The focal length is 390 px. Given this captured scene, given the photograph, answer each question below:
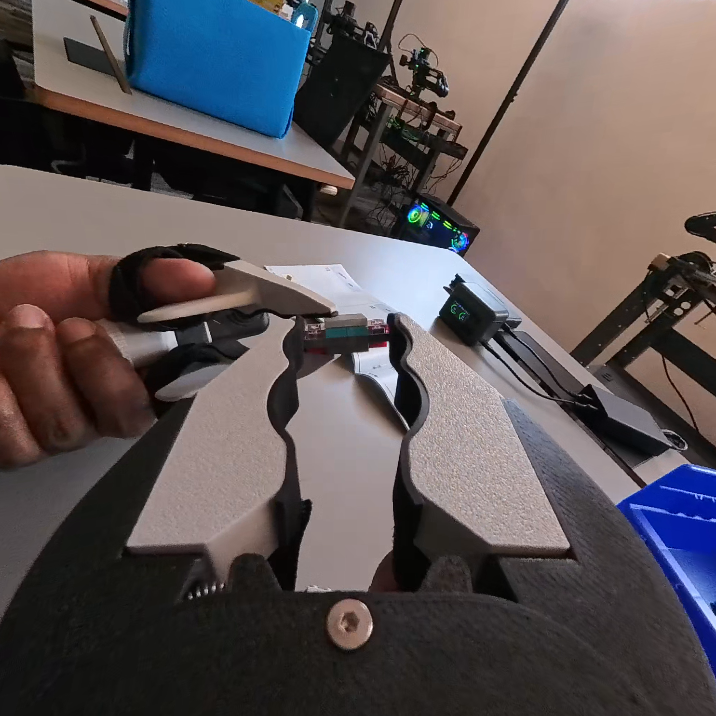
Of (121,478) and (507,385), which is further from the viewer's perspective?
(507,385)

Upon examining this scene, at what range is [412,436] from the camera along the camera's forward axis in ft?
0.279

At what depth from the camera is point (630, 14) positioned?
229.2 cm

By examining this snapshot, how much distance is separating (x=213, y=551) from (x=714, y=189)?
2.902 meters

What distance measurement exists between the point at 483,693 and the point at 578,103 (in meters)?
3.319

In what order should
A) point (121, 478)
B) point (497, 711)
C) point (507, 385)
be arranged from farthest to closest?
point (507, 385)
point (121, 478)
point (497, 711)

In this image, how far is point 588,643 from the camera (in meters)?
0.053

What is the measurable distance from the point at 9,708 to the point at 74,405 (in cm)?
13.8

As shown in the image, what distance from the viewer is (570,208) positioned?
8.622ft

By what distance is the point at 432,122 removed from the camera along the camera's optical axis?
267.9 centimetres

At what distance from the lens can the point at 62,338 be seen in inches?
6.17

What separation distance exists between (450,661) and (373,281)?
0.543 m

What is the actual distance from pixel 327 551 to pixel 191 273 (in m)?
0.184

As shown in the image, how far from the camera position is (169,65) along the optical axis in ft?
2.991

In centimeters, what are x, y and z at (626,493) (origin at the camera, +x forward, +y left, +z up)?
(43.1, -29.3, -14.9)

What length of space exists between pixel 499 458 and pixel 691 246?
9.229 feet

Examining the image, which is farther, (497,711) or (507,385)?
(507,385)

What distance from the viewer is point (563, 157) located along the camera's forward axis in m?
2.638

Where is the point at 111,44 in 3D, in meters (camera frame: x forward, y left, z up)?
(1.183, 0.762, 0.967)

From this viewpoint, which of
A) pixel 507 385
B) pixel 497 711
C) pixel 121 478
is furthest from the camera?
pixel 507 385

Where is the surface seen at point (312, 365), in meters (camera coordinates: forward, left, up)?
(0.165, 0.020, -0.003)

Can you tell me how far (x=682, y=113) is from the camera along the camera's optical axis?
84.61 inches
